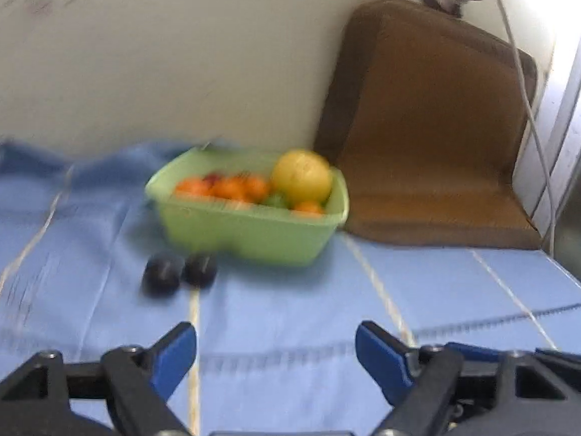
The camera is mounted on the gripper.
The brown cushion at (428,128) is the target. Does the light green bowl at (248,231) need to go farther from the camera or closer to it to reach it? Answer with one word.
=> Farther.
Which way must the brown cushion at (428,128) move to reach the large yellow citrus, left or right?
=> Left.
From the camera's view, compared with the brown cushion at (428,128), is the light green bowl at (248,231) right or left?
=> Left.
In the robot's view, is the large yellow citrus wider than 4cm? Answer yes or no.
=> Yes.
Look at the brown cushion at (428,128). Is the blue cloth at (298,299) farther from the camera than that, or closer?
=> Closer.
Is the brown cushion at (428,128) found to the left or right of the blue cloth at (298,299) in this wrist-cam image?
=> Right.
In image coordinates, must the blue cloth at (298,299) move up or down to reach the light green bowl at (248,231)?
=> Up.
